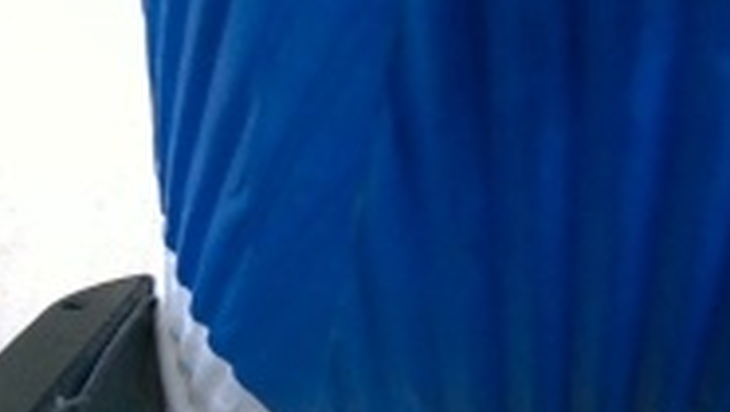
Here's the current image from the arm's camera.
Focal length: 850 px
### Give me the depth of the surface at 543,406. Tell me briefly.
Somewhere near 6.5 centimeters.

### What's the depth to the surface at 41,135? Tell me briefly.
Roughly 18.9 centimeters.

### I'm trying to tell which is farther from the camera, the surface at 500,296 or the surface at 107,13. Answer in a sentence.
The surface at 107,13 sits farther back.

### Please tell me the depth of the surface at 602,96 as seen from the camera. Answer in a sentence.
It's roughly 5.0 centimeters from the lens.

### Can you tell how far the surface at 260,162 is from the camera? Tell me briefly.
Approximately 6.0 centimeters.

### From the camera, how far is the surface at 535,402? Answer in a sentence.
That's 6.4 centimeters.

